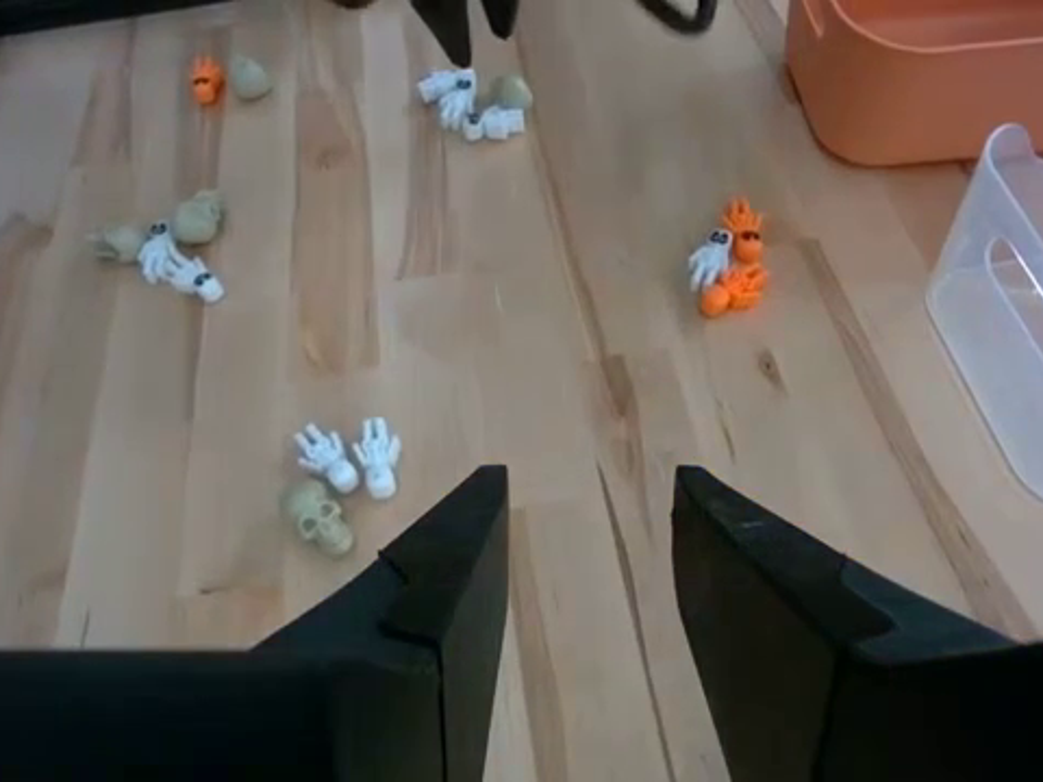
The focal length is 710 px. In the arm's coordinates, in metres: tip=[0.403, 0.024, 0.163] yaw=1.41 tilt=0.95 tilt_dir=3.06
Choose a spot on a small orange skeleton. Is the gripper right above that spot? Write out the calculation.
Small orange skeleton: pixel (731, 294)
Spot straight below the gripper: (618, 702)
Offset right in the image ≈ 0.061 m
Offset up in the image ≈ 0.170 m
Image right, in the arm's axes = (cos(yaw), sin(yaw)) = (cos(1.41), sin(1.41)) = (0.160, 0.987)
Image up, in the arm's axes = (-sin(yaw), cos(yaw)) = (-0.987, 0.160)
Move = offset right × image right + offset up × image up = 0.061 × (0.160, 0.987) + 0.170 × (-0.987, 0.160) = (-0.158, 0.087) m
Target = tip + move = (0.403, 0.024) + (-0.158, 0.087) = (0.245, 0.111) m
Distance to move = √((-0.158)² + 0.087²) = 0.180 m
Lined up (within 0.02 m)? 0.180 ≥ 0.02, so no
